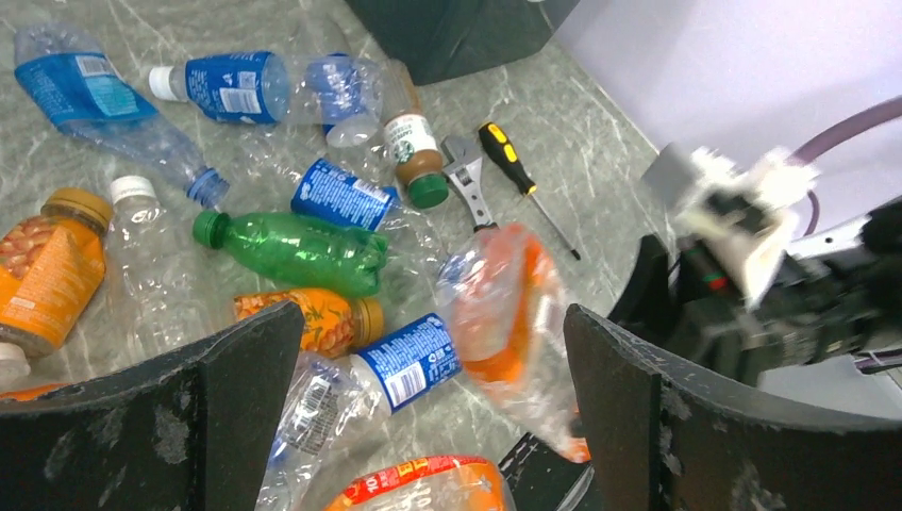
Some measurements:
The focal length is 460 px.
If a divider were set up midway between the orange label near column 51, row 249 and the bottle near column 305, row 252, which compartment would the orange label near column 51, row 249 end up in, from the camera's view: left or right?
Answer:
left
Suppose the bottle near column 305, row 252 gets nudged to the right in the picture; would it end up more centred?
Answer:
yes
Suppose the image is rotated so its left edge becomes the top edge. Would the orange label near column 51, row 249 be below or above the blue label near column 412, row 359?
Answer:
above
